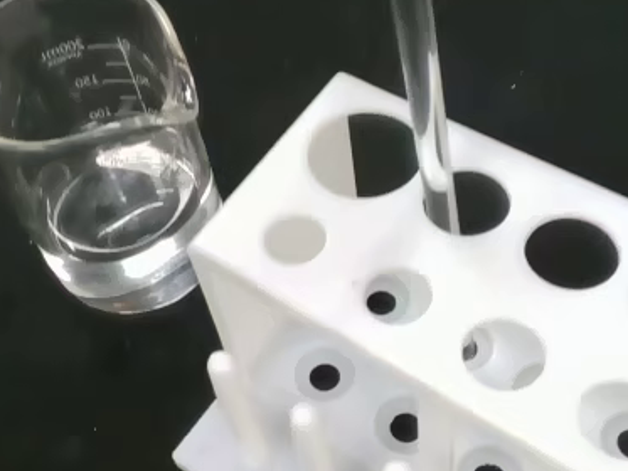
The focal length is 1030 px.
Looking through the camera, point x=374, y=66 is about 409 millimeters away.
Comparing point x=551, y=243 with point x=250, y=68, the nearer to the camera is point x=551, y=243.
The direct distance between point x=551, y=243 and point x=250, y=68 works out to 170 millimeters.
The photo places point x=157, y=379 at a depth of 341 millimeters.
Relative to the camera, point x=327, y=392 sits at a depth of 328 millimeters.
